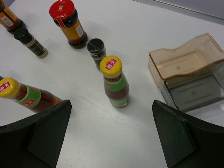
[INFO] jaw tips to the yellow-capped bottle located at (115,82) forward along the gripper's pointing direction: 2.5 in
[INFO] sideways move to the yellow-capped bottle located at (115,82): right: 0.3 in
